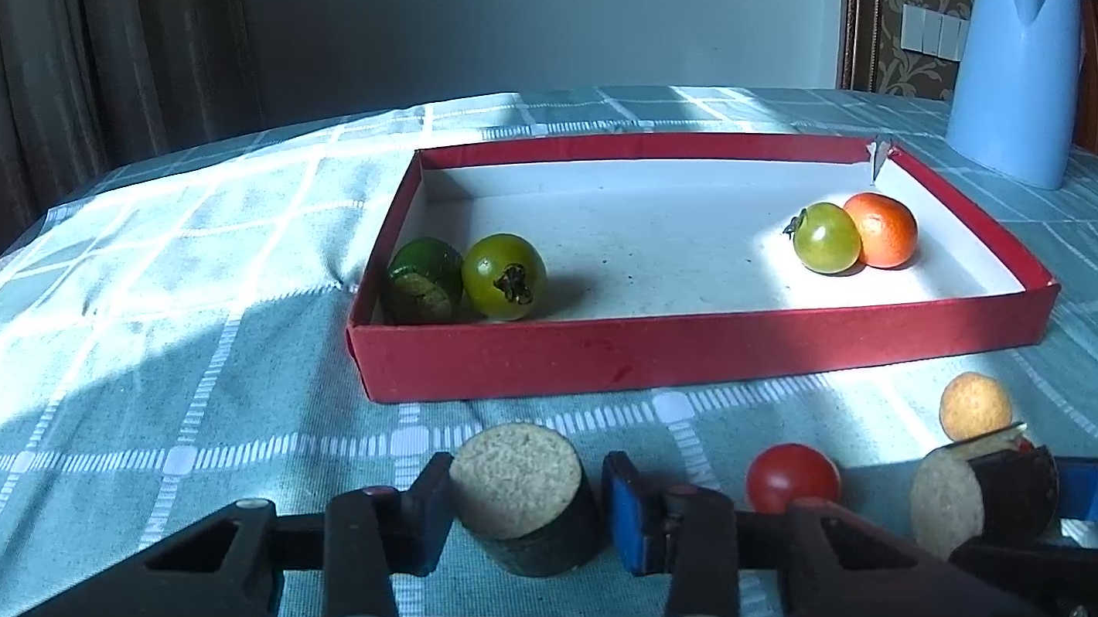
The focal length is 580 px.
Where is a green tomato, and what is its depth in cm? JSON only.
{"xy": [502, 269], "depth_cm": 21.7}
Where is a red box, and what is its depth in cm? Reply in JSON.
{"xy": [687, 213], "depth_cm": 31.3}
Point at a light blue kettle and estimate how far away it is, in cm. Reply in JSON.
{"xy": [997, 109], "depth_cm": 39.5}
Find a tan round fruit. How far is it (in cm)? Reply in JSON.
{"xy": [975, 406], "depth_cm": 15.5}
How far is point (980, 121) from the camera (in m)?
0.417
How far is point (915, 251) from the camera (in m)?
0.276
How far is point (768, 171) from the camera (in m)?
0.342
